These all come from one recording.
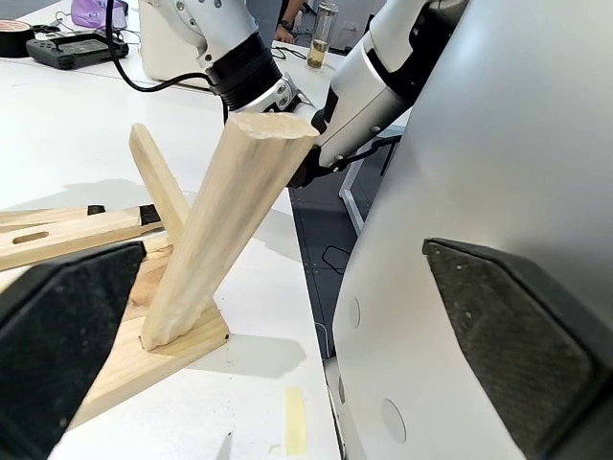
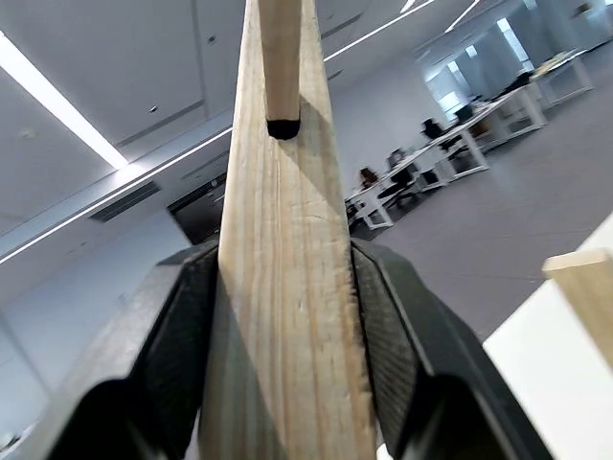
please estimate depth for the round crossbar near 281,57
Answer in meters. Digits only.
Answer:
0.091
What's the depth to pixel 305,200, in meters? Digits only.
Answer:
0.098
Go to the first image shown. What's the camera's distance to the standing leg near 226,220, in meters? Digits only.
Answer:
0.138
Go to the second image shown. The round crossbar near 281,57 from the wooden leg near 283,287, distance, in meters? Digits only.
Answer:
0.071
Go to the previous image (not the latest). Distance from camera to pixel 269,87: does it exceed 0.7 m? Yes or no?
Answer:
No
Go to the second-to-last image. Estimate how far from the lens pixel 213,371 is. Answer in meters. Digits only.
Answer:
0.244
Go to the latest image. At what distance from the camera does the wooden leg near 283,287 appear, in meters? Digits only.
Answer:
0.084
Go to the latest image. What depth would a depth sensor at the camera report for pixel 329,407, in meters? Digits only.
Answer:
0.070
